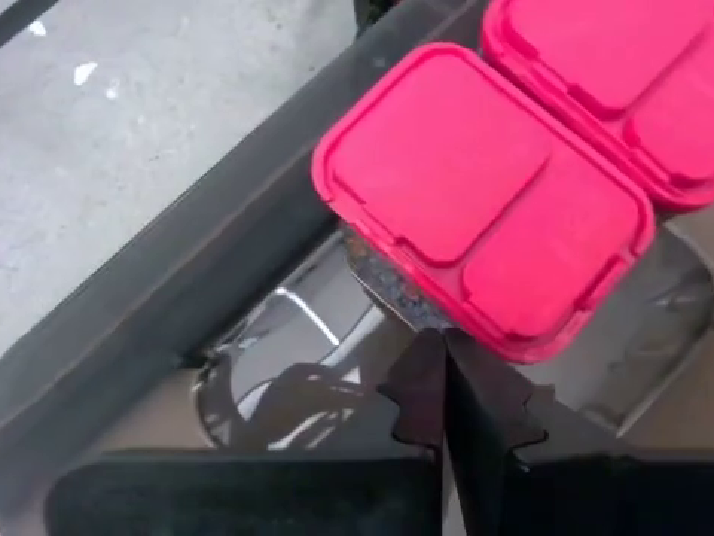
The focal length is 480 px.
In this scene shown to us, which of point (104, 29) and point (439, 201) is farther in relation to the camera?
point (104, 29)

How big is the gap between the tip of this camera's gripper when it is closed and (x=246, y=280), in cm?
7.9

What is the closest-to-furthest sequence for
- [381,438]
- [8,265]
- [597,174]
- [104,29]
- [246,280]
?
[381,438] < [597,174] < [246,280] < [8,265] < [104,29]

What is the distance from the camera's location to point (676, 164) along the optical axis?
0.09 meters

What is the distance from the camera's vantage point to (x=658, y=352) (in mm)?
162

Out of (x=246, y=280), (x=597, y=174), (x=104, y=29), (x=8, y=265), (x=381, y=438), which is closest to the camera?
(x=381, y=438)

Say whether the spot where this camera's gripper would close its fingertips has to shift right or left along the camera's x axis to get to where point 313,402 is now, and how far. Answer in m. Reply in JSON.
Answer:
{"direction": "left", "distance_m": 0.033}

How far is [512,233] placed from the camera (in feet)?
0.29

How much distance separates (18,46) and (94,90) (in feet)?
0.77

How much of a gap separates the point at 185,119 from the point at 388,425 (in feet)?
4.06

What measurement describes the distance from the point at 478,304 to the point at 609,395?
106 mm

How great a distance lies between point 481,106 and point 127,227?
1.18 meters

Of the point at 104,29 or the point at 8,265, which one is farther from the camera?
the point at 104,29

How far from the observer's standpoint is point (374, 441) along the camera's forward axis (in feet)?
0.20

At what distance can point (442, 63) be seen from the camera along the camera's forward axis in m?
0.10

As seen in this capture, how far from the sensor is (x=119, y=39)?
4.020 feet

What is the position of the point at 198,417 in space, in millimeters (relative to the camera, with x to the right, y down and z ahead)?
(-55, 52, 170)

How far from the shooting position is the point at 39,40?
124.6cm

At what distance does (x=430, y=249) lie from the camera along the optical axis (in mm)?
89

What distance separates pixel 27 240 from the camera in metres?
1.15

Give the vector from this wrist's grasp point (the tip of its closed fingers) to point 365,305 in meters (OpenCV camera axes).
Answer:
(-0.015, -0.006, 0.065)

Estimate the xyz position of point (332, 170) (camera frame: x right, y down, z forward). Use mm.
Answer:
(-5, -19, 95)

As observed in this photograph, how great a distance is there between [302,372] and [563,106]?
12.0cm

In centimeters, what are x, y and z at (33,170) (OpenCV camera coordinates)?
(-75.7, -22.9, 118.3)

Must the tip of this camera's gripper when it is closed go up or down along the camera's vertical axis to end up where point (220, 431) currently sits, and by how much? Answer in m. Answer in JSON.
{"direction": "down", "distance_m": 0.037}

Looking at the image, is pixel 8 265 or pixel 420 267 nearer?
pixel 420 267

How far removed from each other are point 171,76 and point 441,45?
1.26 meters
